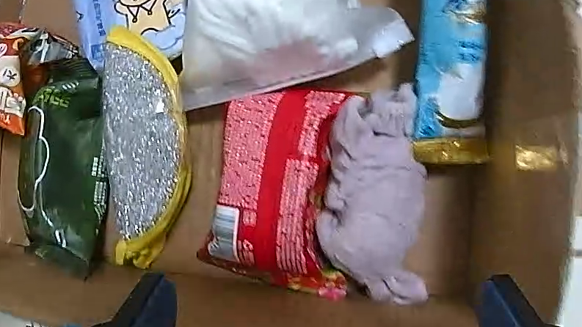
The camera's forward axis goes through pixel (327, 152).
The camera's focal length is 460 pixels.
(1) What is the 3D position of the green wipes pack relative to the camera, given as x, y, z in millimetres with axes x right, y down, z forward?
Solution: [-131, 4, 200]
